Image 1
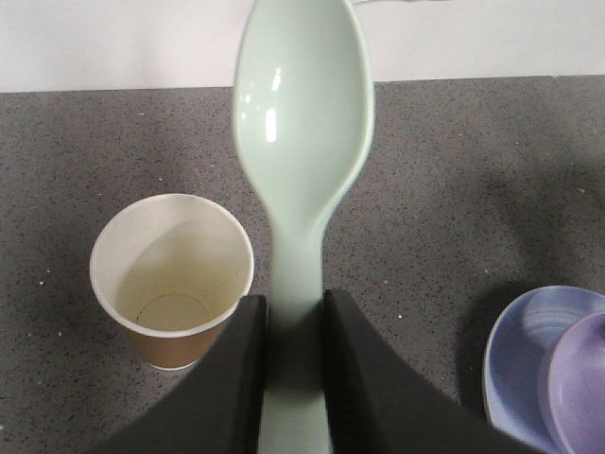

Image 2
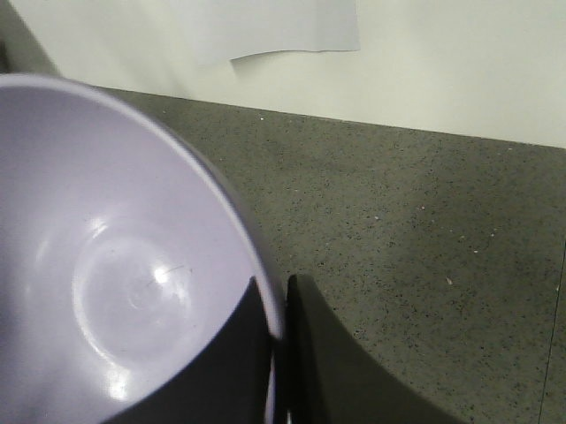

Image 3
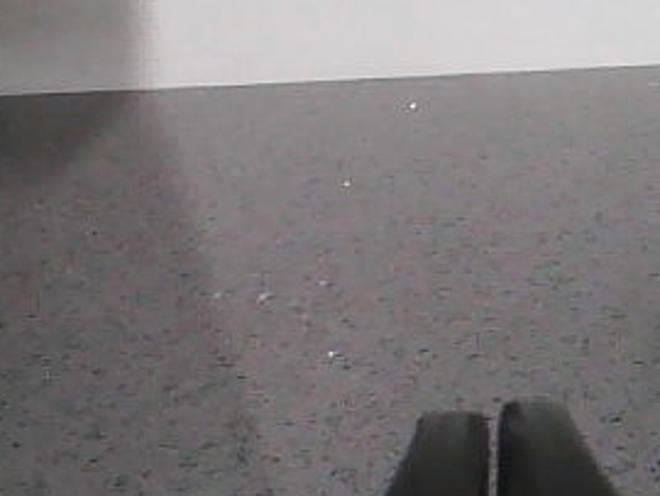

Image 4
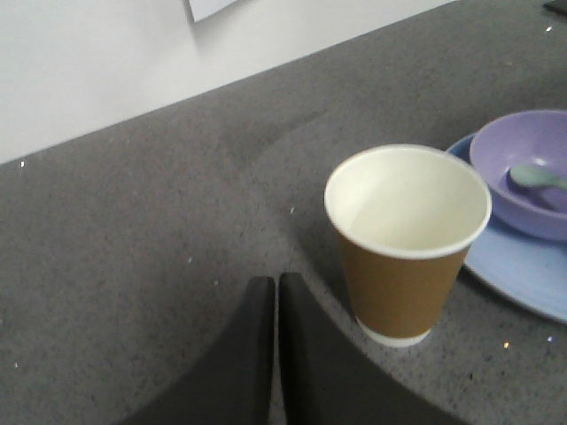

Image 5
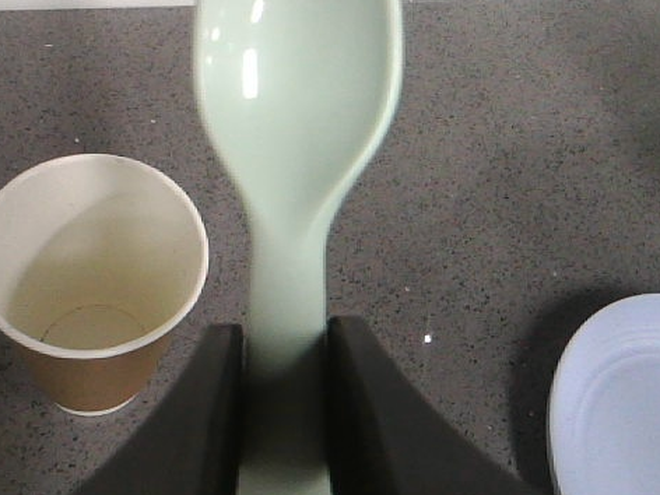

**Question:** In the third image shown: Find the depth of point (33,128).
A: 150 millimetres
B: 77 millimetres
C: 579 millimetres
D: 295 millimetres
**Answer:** C: 579 millimetres

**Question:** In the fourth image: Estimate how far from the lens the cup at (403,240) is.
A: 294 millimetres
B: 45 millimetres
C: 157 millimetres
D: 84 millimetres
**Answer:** A: 294 millimetres

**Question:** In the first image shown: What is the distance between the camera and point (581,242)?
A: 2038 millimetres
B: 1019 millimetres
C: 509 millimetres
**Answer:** C: 509 millimetres

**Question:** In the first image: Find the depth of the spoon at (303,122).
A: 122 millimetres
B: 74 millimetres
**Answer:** A: 122 millimetres

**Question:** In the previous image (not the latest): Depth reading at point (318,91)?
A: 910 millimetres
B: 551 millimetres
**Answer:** B: 551 millimetres

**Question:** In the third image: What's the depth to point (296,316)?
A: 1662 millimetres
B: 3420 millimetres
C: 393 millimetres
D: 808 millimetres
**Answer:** C: 393 millimetres

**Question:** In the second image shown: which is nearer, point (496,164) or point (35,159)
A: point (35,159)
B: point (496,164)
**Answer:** A: point (35,159)

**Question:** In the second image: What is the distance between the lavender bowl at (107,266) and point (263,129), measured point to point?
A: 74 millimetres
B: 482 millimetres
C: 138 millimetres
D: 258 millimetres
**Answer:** B: 482 millimetres

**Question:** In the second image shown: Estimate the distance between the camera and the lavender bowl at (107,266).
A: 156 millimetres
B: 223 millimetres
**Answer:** A: 156 millimetres

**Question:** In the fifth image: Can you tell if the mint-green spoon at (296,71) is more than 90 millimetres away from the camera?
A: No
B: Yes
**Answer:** B: Yes

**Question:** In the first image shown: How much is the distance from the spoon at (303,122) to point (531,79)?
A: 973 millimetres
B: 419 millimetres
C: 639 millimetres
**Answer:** C: 639 millimetres

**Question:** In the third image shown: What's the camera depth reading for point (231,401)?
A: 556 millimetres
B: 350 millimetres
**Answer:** B: 350 millimetres

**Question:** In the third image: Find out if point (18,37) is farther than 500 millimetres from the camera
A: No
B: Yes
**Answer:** B: Yes

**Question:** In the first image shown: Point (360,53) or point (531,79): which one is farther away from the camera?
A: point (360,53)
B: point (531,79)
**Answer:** B: point (531,79)

